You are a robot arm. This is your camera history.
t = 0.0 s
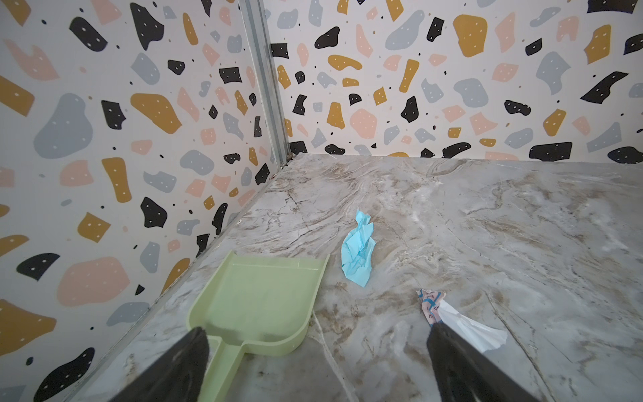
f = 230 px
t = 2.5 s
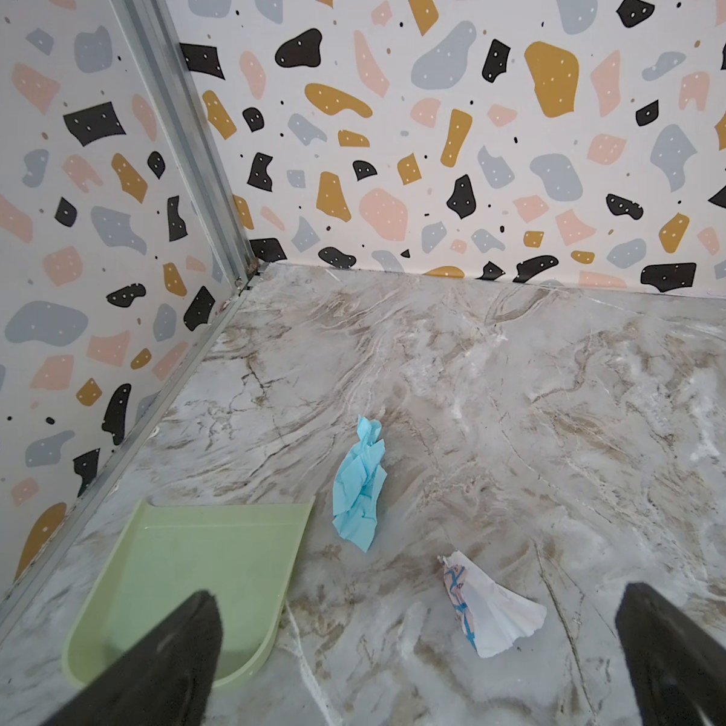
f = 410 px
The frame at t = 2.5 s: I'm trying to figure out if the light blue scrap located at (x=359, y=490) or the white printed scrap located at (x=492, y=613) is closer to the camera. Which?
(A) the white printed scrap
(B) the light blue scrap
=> A
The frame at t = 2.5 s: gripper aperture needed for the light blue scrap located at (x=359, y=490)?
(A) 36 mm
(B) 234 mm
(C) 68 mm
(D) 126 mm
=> A
